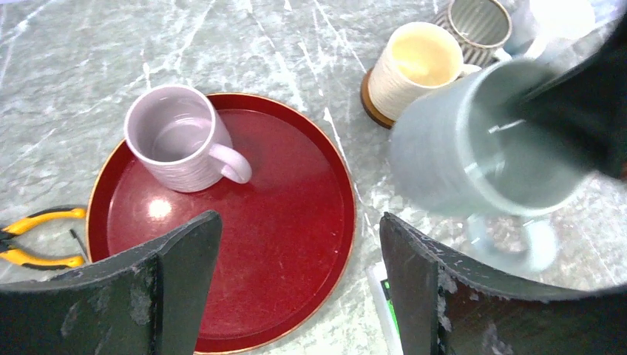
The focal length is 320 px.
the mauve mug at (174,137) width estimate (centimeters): 8.9
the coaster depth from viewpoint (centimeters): 44.1
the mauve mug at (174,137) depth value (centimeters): 40.3
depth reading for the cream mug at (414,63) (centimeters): 41.4
